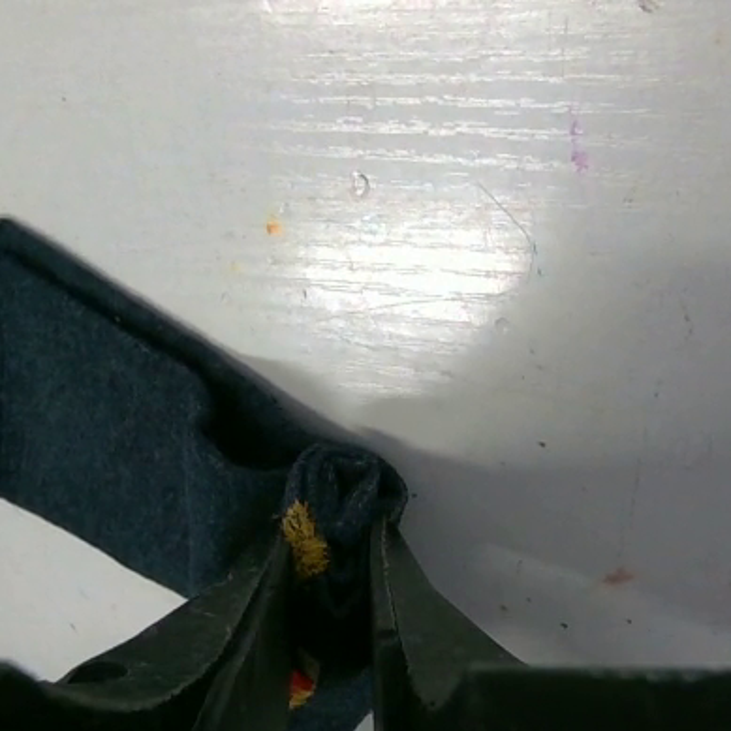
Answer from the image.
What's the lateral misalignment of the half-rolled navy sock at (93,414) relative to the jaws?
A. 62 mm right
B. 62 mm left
B
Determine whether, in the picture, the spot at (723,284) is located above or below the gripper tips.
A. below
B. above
B
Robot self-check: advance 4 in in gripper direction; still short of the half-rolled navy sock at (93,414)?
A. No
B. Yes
A
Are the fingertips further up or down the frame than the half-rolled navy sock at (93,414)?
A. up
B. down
B
